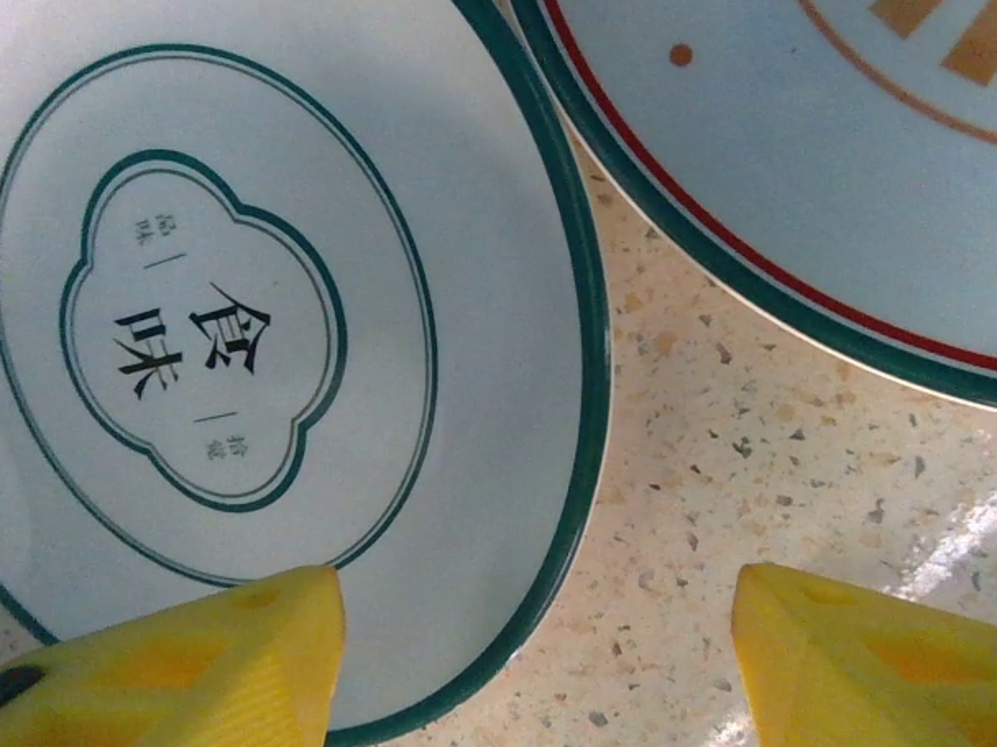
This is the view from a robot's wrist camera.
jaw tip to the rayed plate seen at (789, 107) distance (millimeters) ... 79
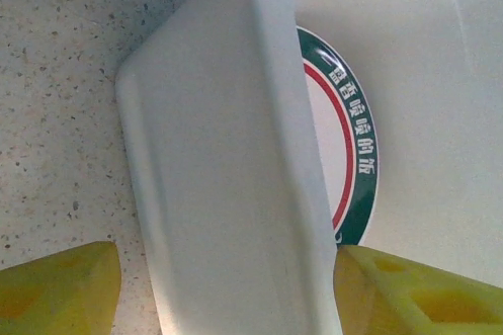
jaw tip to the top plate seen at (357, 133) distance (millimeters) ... 236
